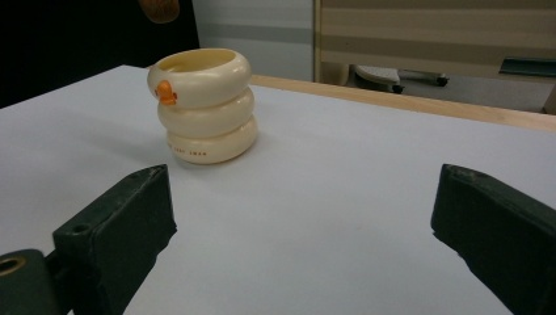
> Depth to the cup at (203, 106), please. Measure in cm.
26.4cm.
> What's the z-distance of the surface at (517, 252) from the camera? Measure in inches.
2.5in.
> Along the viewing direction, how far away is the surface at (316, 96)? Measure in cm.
43.2cm.
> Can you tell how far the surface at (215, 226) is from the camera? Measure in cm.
23.5cm.
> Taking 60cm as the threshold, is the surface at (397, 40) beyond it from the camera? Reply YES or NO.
YES.
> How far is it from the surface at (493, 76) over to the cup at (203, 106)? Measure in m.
1.355m.
